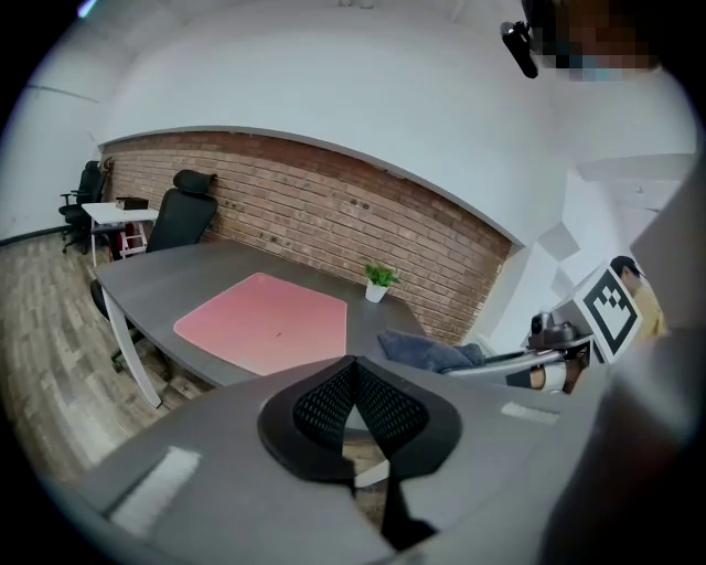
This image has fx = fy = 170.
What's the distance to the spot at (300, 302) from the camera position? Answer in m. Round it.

Approximately 0.57 m.

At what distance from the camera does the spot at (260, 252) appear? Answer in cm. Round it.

It's roughly 90 cm from the lens.

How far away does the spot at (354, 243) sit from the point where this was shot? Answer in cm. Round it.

Estimated at 95 cm.

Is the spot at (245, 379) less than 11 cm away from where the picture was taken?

No.

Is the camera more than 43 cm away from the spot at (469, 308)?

Yes.

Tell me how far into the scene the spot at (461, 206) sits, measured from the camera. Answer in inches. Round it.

I'd estimate 33 in.

